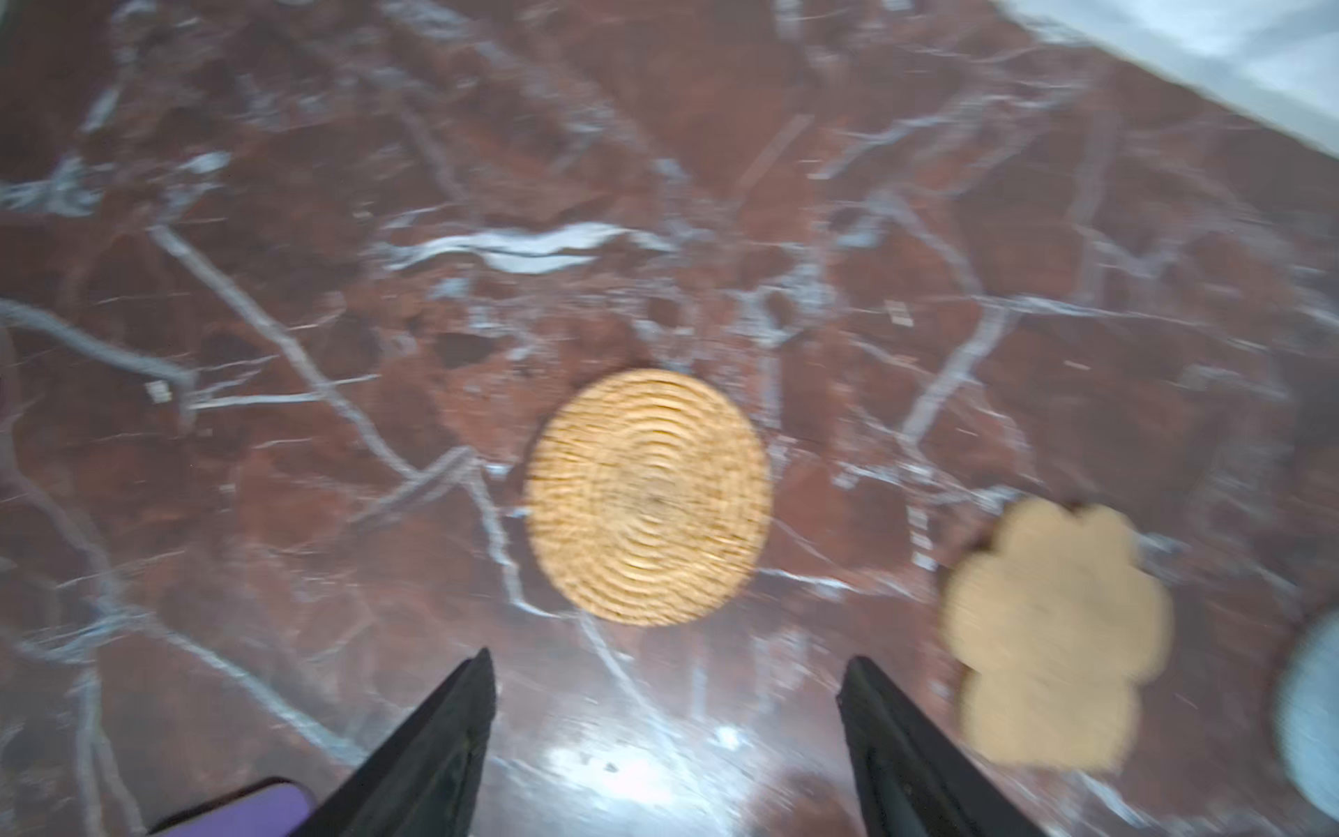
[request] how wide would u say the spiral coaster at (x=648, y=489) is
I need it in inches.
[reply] About 4.3 inches
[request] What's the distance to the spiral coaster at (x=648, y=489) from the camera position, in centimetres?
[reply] About 21.0 centimetres
